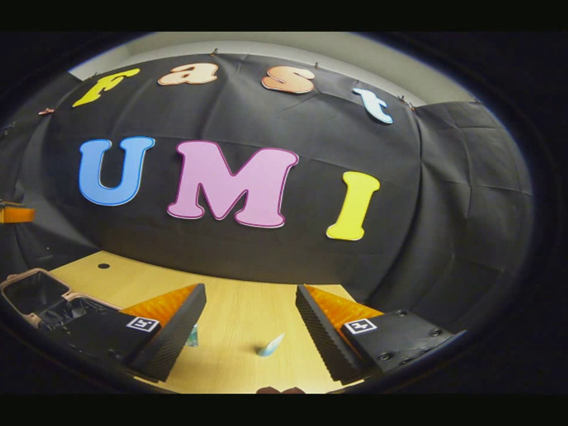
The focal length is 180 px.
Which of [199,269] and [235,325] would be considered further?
[199,269]

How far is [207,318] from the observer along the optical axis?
0.384m

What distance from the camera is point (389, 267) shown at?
0.750 meters

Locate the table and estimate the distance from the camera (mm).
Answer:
(238,307), 473 mm

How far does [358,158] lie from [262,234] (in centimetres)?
47.2

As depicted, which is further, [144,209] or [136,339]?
[144,209]

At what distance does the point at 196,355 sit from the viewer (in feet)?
0.731

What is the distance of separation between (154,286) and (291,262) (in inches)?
20.18

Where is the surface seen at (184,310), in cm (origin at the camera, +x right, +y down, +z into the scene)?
(-5.8, 6.7, 8.1)

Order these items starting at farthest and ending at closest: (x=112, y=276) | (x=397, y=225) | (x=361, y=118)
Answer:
(x=397, y=225), (x=361, y=118), (x=112, y=276)

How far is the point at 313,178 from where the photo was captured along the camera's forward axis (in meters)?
0.567

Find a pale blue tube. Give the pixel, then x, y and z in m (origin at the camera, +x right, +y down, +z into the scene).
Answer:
(271, 344), at (-0.008, 0.303, 0.267)

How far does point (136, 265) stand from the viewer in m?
0.528

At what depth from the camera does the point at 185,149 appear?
45.5cm

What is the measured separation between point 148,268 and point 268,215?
558mm

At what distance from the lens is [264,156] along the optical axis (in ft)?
1.696

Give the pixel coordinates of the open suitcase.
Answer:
(36, 293)

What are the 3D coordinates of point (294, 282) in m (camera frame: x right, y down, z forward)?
(0.053, 0.308, 0.663)

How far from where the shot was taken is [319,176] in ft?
1.869

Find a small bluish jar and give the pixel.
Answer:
(191, 337)

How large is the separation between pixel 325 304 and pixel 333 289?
68.5cm
